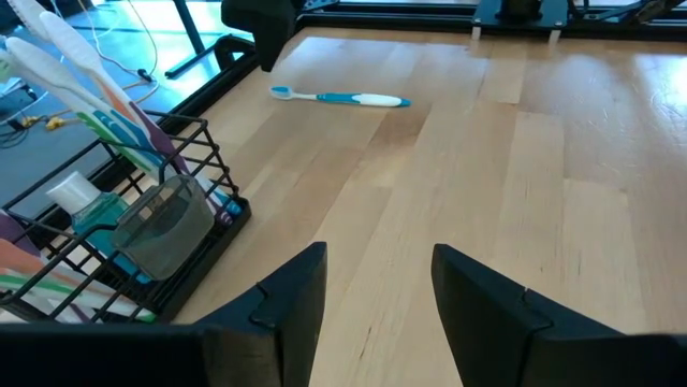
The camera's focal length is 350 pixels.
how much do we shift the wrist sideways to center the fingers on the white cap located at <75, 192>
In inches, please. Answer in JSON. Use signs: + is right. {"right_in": -7.5}
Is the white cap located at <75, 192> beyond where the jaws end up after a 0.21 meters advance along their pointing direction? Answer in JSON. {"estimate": false}
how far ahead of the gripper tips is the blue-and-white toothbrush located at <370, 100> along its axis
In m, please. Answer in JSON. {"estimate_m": 0.353}
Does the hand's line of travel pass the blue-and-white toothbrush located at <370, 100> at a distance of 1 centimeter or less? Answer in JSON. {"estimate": false}
